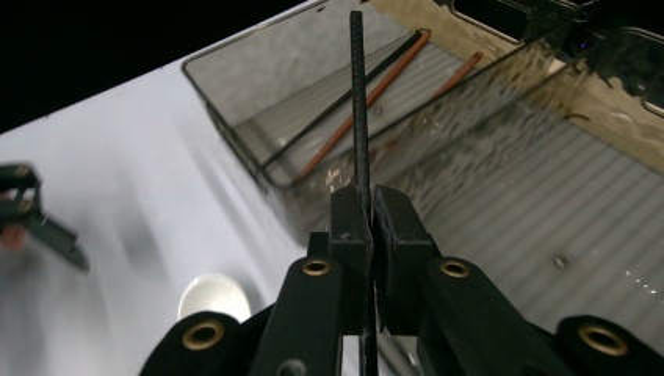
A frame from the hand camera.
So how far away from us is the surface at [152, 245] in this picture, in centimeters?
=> 25.6 centimeters
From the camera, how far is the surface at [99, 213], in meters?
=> 0.279 meters
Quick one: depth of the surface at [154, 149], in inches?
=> 12.4 inches
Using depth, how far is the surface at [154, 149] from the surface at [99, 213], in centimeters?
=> 7.3 centimeters
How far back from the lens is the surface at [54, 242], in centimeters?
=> 20.0 centimeters
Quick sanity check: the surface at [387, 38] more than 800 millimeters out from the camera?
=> no
